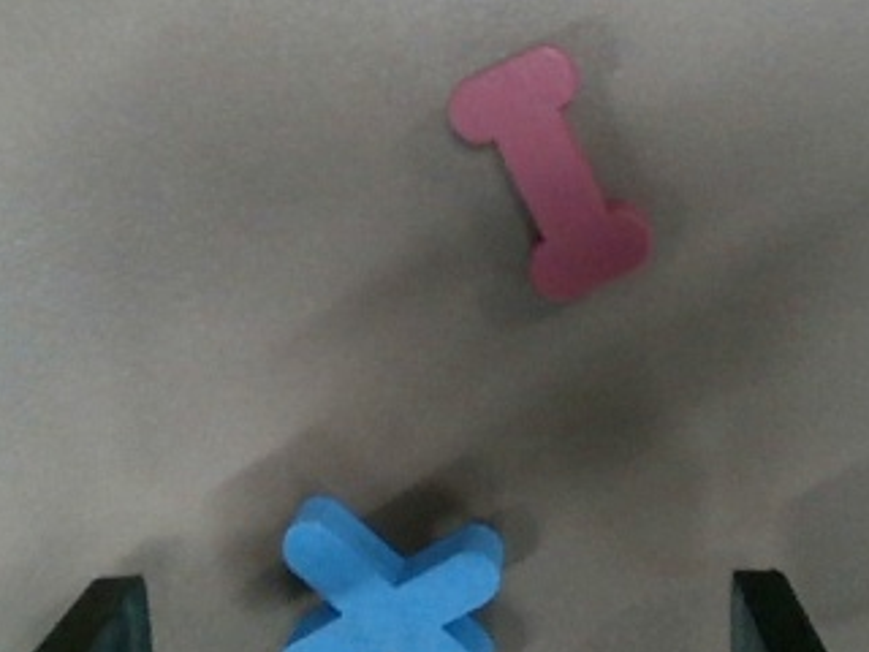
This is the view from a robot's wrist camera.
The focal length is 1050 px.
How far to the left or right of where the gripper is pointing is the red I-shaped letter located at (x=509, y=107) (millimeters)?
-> 10 millimeters right.
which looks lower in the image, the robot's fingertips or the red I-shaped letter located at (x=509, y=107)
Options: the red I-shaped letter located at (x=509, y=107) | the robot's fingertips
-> the robot's fingertips
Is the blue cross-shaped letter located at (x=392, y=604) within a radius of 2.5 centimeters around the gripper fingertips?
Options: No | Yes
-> Yes
